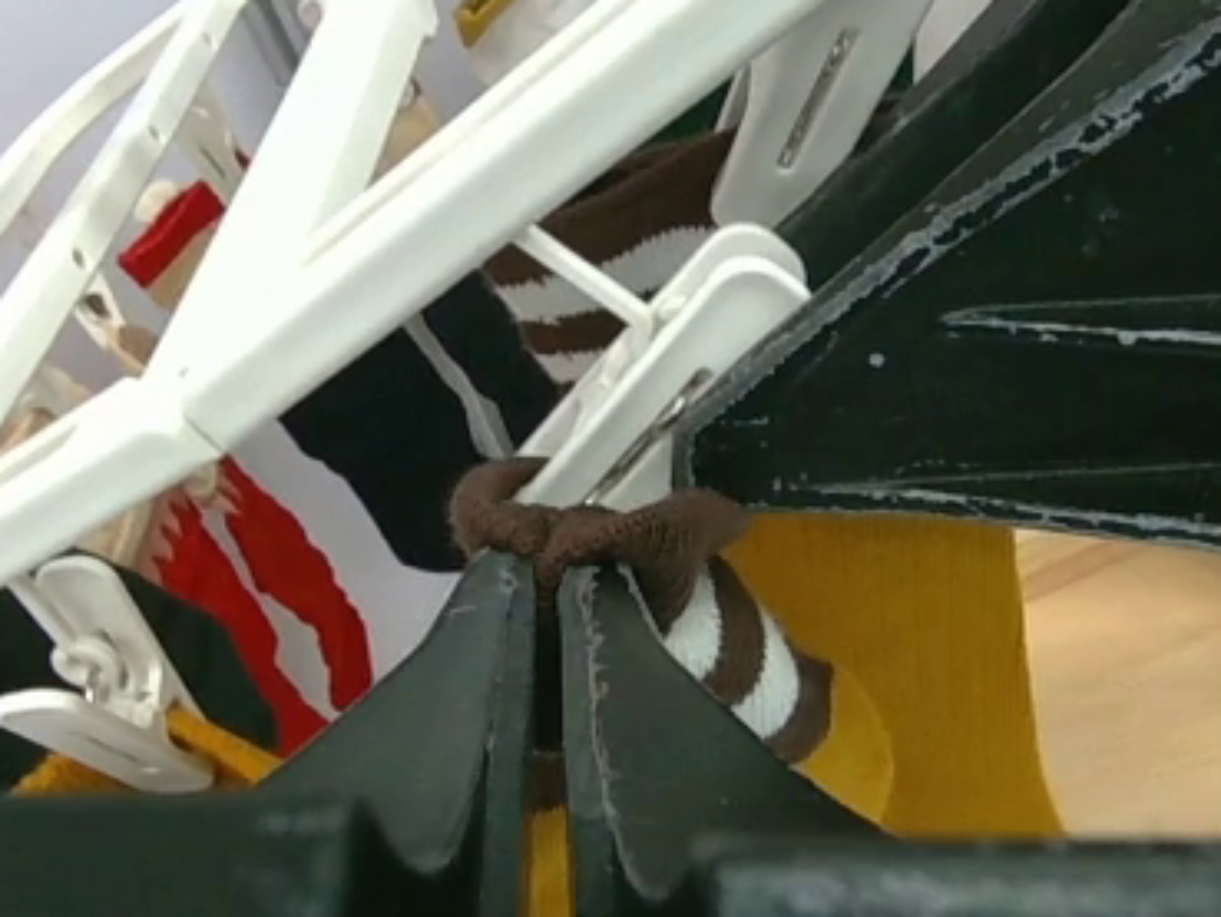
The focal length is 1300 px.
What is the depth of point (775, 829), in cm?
3.4
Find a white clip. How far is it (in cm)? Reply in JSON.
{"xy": [107, 653], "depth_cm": 20.7}
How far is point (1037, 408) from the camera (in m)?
0.143
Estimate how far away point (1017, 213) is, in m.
0.134
